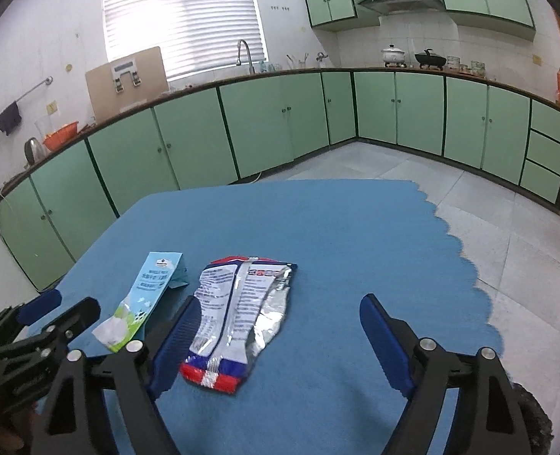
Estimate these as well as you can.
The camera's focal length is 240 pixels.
How far away from the viewer does the carton at <142, 298> sit in inches? Digits only.
7.4

Estimate how far from the lens the wrapper at <242, 309> is. [inches] Digits only.
7.0

Quick one: depth of the point at <434, 154> in inches? Digits only.
63.3

Quick one: the point at <441, 162> or the point at <126, 237>, which is farther out from the camera?
point at <441, 162>

Can you tell me whether the point at <468, 219> or the point at <323, 374> is closer to the camera?
point at <323, 374>

Based on this photo, what's the distance between the wrapper at <242, 309> and the point at <126, 237> in inches? Digits only.
11.1

Which is farther out, the point at <456, 191> or the point at <297, 33>?
point at <297, 33>

How far apart are the carton at <142, 298> and the point at <434, 154> in real space, point to point in inches? Digits only.
84.2

